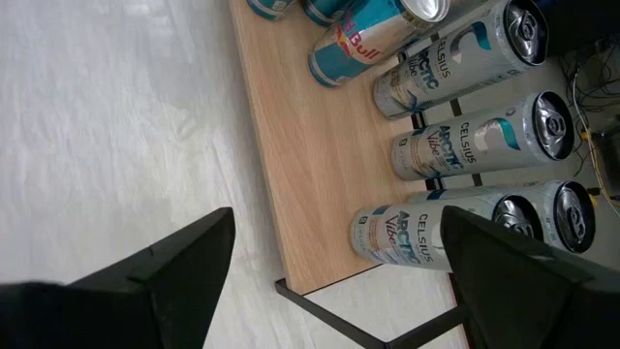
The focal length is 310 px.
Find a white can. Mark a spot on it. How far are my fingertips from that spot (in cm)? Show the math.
Where the fingertips would meet: at (338, 227), depth ≈ 10.9 cm
White can: at (515, 136), depth ≈ 23.5 cm
Forward = object depth − fingertip depth = 23.5 − 10.9 = 12.6 cm
Right of the fingertips ≈ 14.7 cm
Down from the fingertips ≈ -4.7 cm
Straight-line distance = √(forward² + right² + down²) = √(12.6² + 14.7² + (-4.7)²) = 19.9 cm
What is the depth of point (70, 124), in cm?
27.3
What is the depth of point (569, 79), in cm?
210.3
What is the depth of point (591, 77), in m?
2.18
